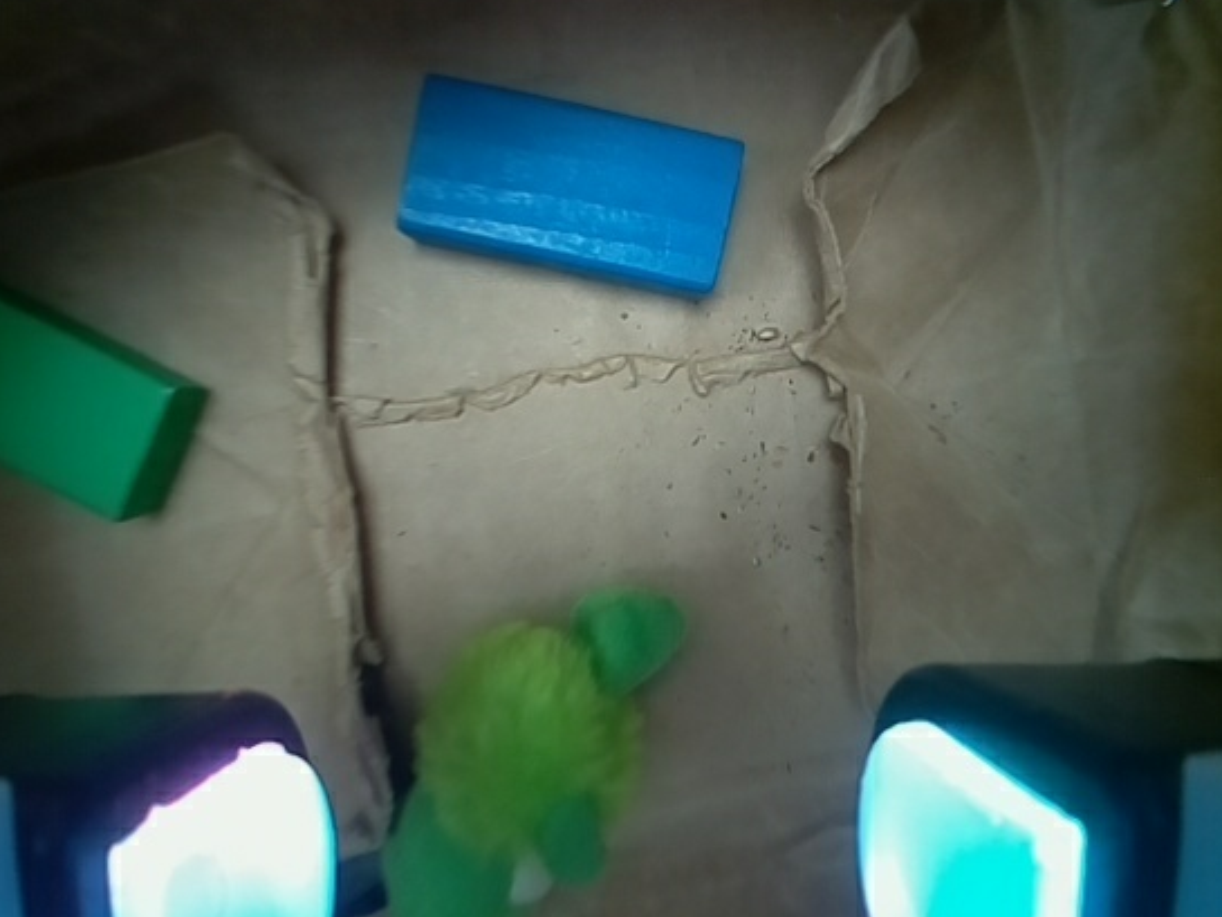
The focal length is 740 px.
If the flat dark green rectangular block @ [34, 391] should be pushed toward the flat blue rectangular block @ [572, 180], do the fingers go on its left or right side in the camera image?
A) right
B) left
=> B
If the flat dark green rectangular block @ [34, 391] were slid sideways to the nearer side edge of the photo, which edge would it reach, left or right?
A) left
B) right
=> A
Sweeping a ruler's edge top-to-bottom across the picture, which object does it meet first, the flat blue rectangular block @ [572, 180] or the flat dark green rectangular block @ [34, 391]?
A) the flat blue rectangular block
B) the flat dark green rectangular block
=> A
